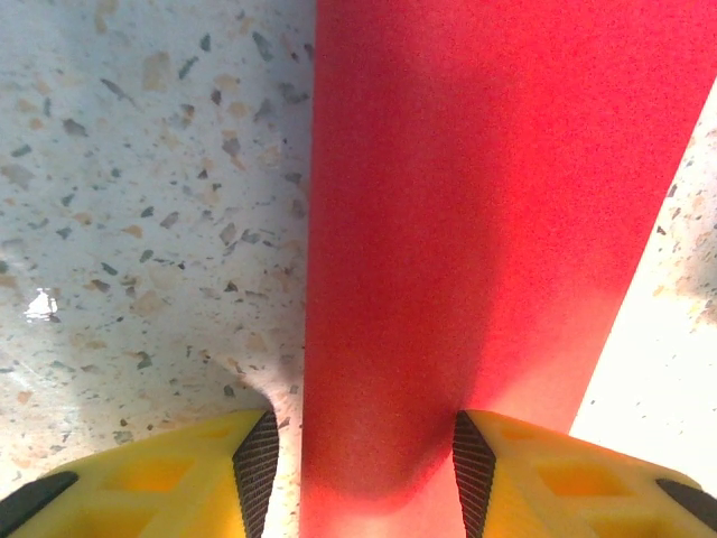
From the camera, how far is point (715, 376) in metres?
0.15

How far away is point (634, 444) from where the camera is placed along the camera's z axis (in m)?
0.15

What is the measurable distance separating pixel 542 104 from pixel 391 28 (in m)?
0.03

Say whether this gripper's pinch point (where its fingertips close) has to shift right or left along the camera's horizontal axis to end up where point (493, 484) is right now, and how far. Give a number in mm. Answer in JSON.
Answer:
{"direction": "right", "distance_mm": 20}

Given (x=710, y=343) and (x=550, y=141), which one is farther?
(x=710, y=343)

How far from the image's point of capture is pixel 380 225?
7.5 cm

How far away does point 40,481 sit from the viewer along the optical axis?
60 millimetres

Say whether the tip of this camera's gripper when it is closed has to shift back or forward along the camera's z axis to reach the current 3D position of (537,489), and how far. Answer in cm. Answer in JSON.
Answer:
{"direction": "back", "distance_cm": 3.4}

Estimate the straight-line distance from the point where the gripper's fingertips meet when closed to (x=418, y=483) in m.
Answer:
0.03

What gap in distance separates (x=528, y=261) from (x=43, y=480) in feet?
0.30

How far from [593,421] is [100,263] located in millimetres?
141

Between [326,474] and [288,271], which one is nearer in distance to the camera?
[288,271]

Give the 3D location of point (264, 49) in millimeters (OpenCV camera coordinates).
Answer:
(-13, -31, 62)

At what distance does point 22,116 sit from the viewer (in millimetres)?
56

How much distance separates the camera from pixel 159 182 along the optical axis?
0.07m

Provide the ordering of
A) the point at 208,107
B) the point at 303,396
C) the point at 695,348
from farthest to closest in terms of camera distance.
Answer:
the point at 695,348 > the point at 303,396 > the point at 208,107

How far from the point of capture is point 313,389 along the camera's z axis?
8.8 cm

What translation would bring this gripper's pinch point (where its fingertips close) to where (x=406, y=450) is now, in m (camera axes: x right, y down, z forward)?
(0.009, 0.006, 0.004)

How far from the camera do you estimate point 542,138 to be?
0.260 ft

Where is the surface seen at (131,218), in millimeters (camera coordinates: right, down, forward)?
(-34, -8, 66)

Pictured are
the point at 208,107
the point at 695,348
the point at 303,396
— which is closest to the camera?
the point at 208,107

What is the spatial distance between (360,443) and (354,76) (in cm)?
7.2

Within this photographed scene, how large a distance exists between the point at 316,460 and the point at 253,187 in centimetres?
6.2

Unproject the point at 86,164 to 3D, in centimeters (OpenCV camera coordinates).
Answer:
(-3.8, -1.5, 6.1)

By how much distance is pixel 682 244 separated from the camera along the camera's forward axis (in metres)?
0.11

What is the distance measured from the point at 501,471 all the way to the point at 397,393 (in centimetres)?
2.9
